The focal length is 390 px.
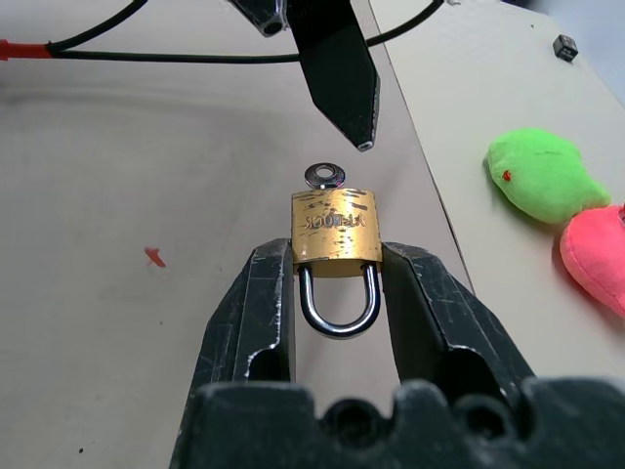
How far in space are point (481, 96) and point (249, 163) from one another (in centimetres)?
31.7

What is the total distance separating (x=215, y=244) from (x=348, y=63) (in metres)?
0.130

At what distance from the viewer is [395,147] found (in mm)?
344

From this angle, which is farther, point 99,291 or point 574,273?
point 574,273

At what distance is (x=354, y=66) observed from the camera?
154 millimetres

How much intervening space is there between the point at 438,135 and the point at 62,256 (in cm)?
32.6

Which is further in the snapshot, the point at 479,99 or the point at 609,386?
the point at 479,99

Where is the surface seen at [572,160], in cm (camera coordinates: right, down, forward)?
(22.3, -6.1, 33.1)

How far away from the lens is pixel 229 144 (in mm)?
282

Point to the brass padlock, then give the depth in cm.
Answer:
(334,228), 10.0 cm

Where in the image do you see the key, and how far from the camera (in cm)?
(322,176), 11.9 cm

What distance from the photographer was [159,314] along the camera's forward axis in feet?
0.657

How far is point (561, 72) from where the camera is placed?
0.574 m

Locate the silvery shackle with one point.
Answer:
(339, 306)

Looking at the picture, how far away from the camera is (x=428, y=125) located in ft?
1.247

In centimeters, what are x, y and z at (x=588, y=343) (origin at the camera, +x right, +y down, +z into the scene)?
(19.8, 7.9, 27.7)

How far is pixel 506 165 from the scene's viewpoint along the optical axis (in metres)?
0.331

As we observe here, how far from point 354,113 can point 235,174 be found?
13.7cm

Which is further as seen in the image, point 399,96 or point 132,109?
point 399,96

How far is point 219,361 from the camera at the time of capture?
62mm
